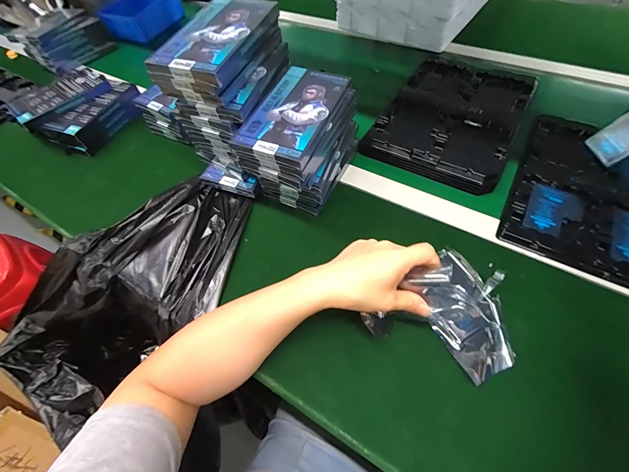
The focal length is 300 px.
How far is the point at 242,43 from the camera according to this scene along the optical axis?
1.148 feet

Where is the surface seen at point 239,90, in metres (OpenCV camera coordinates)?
(-0.097, -0.189, 0.385)

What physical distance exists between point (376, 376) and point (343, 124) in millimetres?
327

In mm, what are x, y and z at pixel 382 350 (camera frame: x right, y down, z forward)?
(78, 131, 340)

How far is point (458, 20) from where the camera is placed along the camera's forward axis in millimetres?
642

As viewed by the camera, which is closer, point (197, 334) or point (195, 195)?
point (197, 334)

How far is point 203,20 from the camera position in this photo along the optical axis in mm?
385

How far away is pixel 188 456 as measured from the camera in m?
0.391

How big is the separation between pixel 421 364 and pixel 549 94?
546mm

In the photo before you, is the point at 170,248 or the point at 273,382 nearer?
the point at 273,382

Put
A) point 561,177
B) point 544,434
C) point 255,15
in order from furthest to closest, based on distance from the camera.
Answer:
point 561,177 > point 255,15 > point 544,434

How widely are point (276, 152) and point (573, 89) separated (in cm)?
57.0

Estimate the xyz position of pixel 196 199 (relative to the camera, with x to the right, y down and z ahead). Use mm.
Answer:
(-187, -58, 471)

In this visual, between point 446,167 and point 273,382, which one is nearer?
point 273,382

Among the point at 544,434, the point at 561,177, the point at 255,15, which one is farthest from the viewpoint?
the point at 561,177

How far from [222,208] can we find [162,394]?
0.880 feet

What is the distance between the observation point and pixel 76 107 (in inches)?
22.28

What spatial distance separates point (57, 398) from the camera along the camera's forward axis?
0.589 metres

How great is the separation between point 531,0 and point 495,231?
73.5cm

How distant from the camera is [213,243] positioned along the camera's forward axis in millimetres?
431

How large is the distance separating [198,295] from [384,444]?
27.2 cm

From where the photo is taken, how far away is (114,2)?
2.735ft

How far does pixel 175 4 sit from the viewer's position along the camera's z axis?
0.855 m
